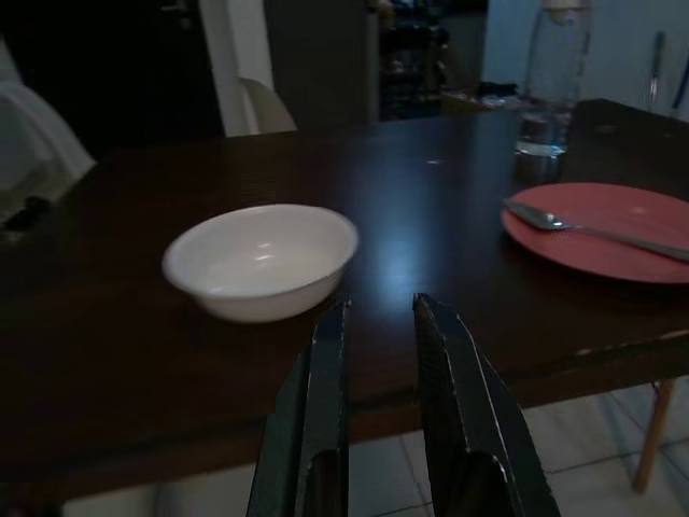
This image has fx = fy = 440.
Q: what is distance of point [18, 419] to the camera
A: Approximately 10.6 in
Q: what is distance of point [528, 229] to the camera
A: Approximately 16.7 in
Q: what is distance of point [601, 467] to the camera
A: Approximately 36.7 in
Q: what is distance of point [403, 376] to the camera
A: Approximately 11.1 in
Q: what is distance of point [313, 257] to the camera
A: Approximately 14.8 in
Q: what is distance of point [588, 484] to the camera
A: Approximately 35.6 in
